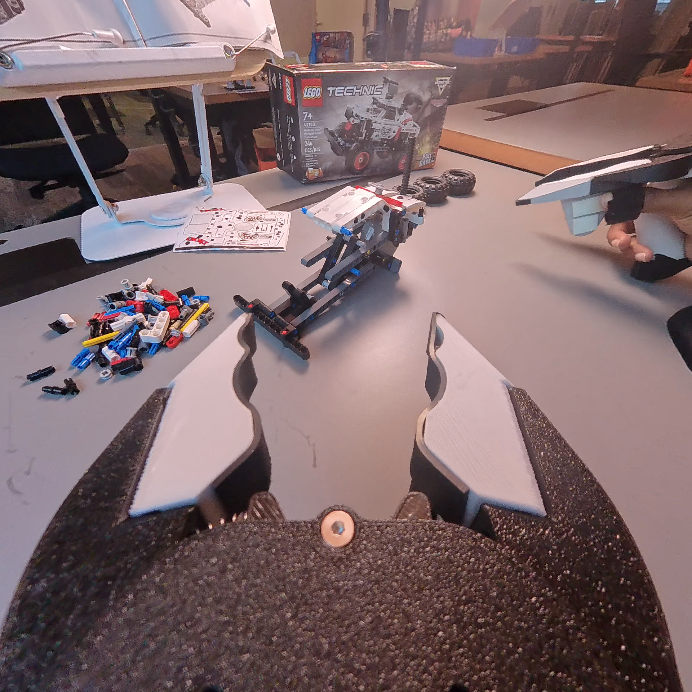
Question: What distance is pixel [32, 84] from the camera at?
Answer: 9.2 in.

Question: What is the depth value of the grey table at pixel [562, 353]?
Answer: 9.7 in.

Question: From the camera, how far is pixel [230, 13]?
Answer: 12.2 in.

